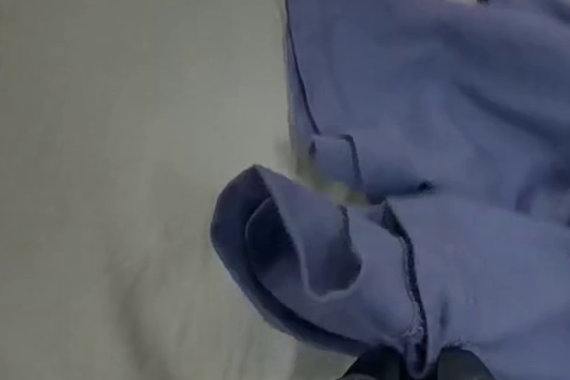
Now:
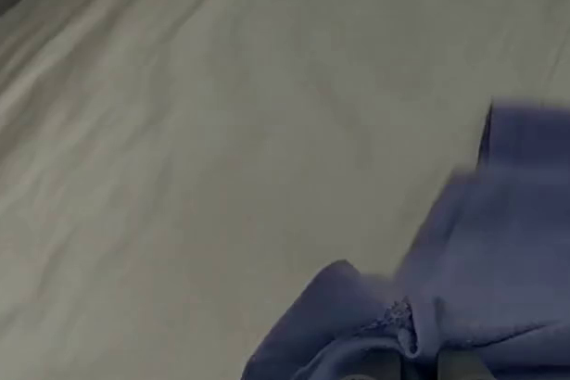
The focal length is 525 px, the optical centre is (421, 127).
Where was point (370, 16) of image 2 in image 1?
out of view
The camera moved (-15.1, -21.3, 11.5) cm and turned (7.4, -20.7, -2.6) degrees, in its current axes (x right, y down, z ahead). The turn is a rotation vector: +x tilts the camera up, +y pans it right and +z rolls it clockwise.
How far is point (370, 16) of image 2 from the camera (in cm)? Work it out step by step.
In image 1: out of view, so can't triangulate
Depth by eye: about 43.0 cm
